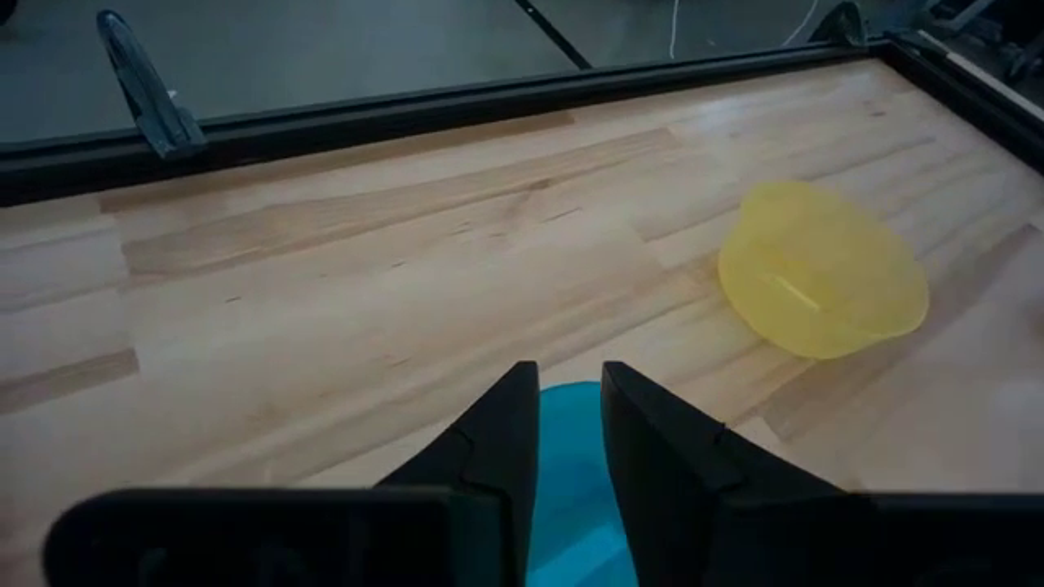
Q1. the yellow bowl @ (x=821, y=274), width
Give it in metres. Answer in a sentence.
A1. The width of the yellow bowl @ (x=821, y=274) is 0.113 meters.

Q2. Need the farther of the yellow bowl @ (x=821, y=274) and the blue bowl @ (x=578, y=545) from the camera. Answer in a sentence.
A2. Measured from the camera, the farther of the yellow bowl @ (x=821, y=274) and the blue bowl @ (x=578, y=545) is the yellow bowl.

